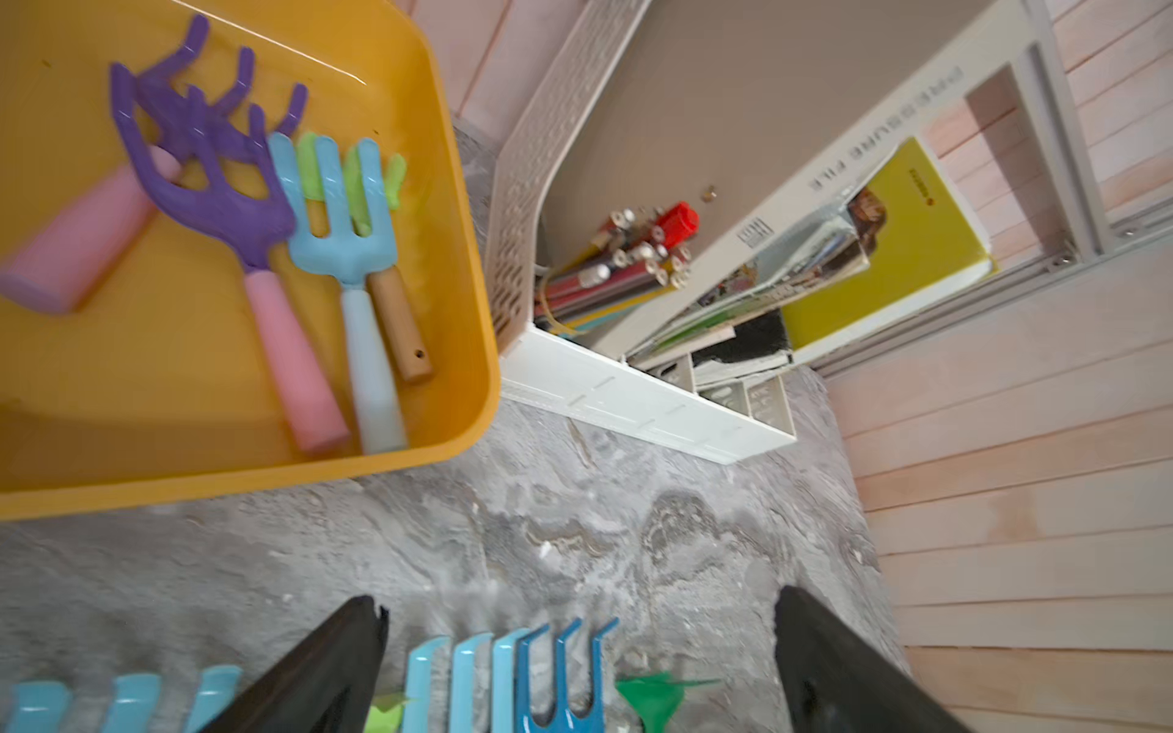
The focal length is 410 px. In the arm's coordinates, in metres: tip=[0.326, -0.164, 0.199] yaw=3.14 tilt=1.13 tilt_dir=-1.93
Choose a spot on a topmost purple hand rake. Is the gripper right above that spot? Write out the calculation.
Topmost purple hand rake: pixel (95, 222)
Spot straight below the gripper: (373, 627)
Gap right in the picture: about -0.174 m
Gap up in the picture: about 0.162 m
Picture right, in the arm's axes = (cos(yaw), sin(yaw)) = (cos(3.14), sin(3.14)) = (-1.000, 0.002)
Picture up, in the arm's axes = (-sin(yaw), cos(yaw)) = (-0.002, -1.000)
Move = gap right * picture right + gap up * picture up = -0.174 * (-1.000, 0.002) + 0.162 * (-0.002, -1.000) = (0.174, -0.162) m
New position = tip + move = (0.326, -0.164) + (0.174, -0.162) = (0.500, -0.326) m
Distance to move = sqrt(0.174^2 + (-0.162)^2) = 0.238 m
Lined up (within 0.02 m)? 0.238 >= 0.02, so no
